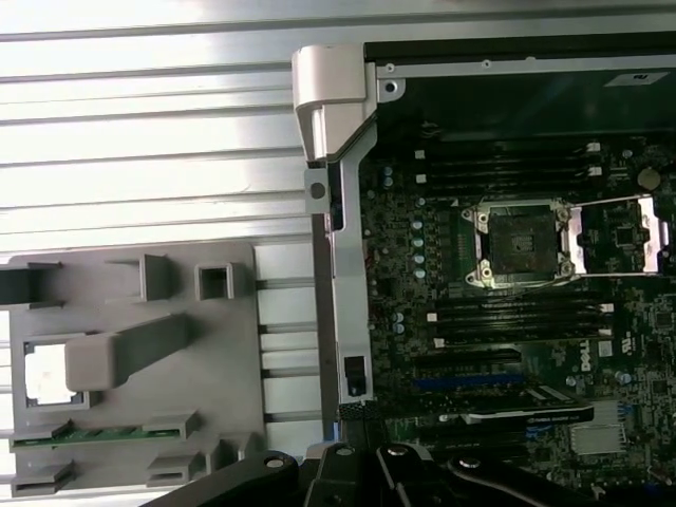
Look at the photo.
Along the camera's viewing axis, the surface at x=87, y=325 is 36.8 cm out.
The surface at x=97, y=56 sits 38.1 cm from the camera.
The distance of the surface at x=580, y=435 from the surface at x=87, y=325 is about 43.8 cm.
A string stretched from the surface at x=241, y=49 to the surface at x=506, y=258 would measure 30.3 cm.
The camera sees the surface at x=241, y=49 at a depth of 38.3 cm.
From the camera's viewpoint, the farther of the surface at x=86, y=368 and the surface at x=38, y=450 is the surface at x=38, y=450.
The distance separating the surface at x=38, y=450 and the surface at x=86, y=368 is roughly 21.1 cm.
